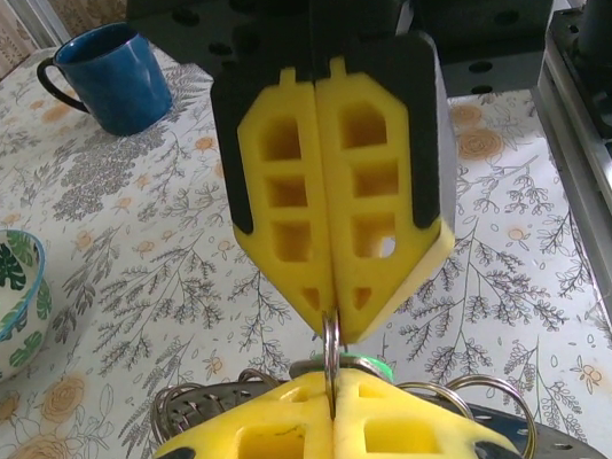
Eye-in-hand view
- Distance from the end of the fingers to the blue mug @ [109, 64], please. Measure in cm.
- About 42.2 cm.
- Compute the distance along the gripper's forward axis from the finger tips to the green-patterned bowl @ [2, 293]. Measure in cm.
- About 19.8 cm.
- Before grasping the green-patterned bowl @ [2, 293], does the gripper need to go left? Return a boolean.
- True
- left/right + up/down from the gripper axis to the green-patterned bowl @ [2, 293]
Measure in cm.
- 23.7 cm to the left / 10.8 cm down.
